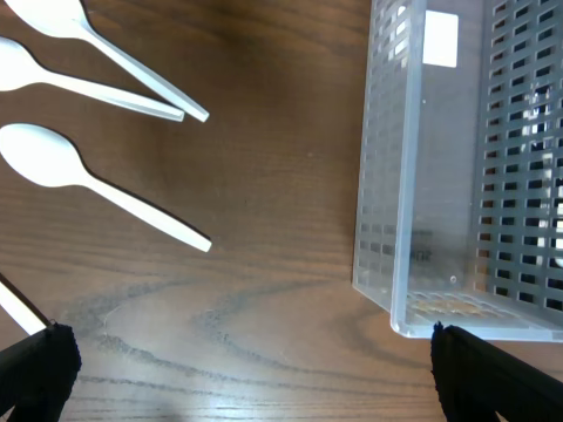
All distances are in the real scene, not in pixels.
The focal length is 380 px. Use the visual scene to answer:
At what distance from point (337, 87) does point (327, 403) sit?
0.252 metres

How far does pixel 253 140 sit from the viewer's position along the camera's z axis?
0.957 ft

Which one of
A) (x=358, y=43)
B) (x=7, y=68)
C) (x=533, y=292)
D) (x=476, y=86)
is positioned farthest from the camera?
(x=476, y=86)

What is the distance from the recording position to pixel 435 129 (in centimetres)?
32.8

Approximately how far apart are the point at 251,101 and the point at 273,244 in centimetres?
11.1

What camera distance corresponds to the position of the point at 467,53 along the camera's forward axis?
33.4cm

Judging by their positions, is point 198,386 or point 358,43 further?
point 358,43

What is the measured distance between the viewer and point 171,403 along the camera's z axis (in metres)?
0.276

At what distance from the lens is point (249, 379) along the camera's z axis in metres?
0.290

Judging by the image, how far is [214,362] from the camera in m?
0.284

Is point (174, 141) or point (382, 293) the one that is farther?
point (174, 141)

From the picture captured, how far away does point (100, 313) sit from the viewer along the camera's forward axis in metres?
0.264

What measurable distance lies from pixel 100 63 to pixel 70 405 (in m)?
0.247

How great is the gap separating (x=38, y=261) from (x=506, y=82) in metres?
0.379

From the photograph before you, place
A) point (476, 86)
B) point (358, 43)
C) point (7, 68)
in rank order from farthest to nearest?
point (476, 86) > point (358, 43) > point (7, 68)

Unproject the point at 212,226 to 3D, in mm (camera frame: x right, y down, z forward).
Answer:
(-52, 12, 284)

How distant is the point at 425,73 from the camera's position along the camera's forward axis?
12.78 inches

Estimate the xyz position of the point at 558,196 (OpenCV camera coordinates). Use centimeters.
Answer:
(18.2, -1.0, 26.6)

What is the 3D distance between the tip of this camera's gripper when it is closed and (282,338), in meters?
0.212

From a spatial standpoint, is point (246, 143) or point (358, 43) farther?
point (358, 43)

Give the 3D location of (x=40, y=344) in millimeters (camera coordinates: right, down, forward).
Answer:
(-51, 28, 76)

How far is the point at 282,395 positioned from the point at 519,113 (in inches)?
11.08

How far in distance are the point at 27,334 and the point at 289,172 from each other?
22.3 centimetres

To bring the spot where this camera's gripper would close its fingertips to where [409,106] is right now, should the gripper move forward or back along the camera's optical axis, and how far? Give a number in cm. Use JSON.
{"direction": "forward", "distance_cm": 13.6}

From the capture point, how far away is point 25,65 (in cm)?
25.2

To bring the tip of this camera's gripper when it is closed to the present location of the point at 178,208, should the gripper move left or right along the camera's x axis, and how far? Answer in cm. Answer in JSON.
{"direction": "left", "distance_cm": 6.8}

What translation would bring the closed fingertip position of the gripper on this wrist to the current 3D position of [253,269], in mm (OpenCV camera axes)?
(-13, 11, 197)
